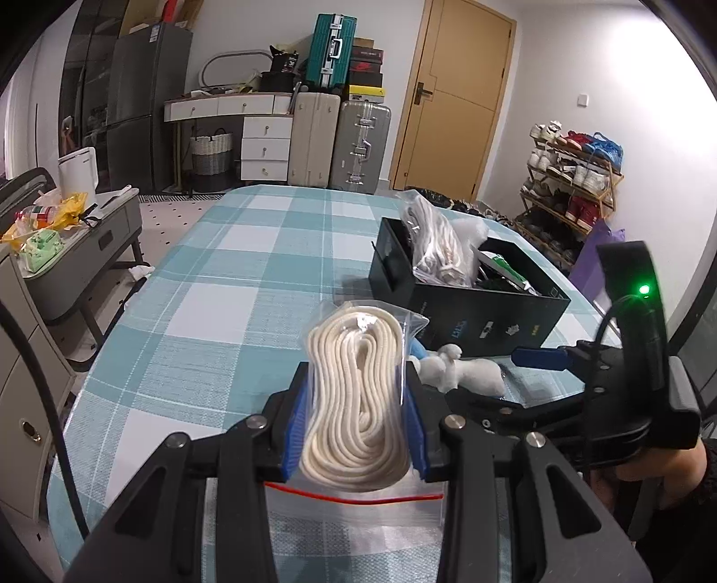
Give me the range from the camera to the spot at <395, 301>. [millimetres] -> 211 mm
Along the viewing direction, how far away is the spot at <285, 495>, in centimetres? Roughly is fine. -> 12 cm
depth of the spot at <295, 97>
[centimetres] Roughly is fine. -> 144 cm
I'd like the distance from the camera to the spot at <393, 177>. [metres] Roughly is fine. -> 2.33 m
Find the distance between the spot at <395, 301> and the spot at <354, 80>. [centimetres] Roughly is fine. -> 197 cm
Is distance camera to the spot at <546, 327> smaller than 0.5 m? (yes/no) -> yes
